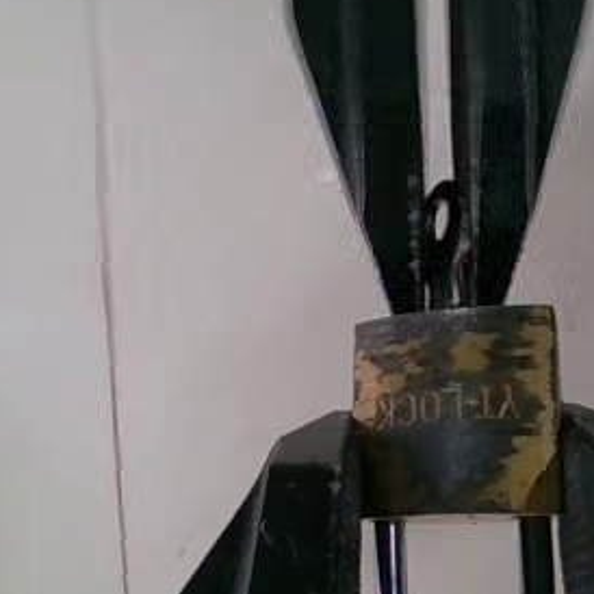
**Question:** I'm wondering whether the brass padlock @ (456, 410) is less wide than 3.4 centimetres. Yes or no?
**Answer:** Yes

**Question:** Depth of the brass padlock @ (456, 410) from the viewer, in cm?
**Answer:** 9.4 centimetres

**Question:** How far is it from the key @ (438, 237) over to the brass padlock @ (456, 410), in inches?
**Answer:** 1.0 inches

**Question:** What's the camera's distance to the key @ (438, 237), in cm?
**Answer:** 10.6 centimetres

